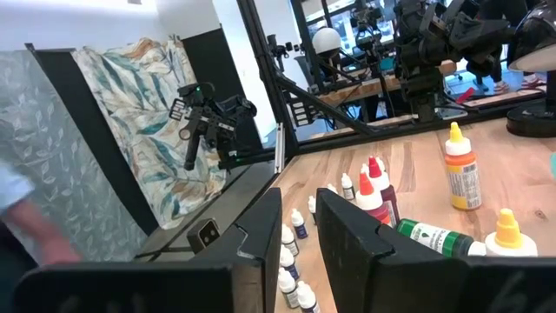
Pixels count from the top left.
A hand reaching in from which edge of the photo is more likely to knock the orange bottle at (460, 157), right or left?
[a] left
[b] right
[b]
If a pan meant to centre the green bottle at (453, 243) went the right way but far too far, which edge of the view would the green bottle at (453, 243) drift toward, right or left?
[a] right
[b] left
[b]
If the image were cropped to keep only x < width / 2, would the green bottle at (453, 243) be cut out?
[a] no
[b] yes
[b]
